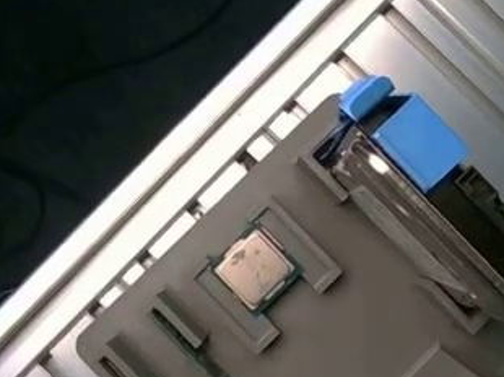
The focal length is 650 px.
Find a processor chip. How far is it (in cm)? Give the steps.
Pixel: (254, 268)
Endpoints: (230, 291), (279, 247)
Size in the image = √((279 − 230)² + (291 − 247)²) = 66 px
Actual size ≈ 3.5 cm
Distance = focal length × actual size / size in the image = 650 × 3.5 / 66 = 34.5 cm
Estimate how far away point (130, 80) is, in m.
1.172
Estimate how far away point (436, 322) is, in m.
0.359
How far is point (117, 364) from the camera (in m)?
0.333
